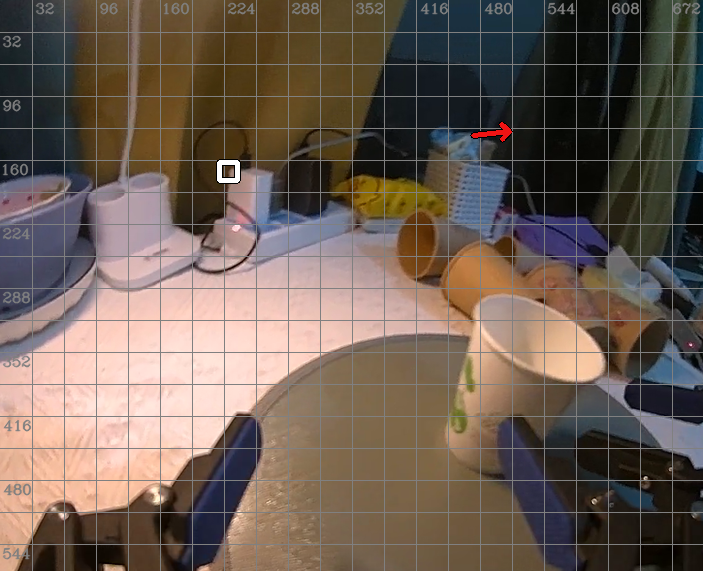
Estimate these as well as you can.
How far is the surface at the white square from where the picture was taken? That's 39.5 centimetres.
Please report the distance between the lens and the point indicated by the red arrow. Maybe 109.4 centimetres.
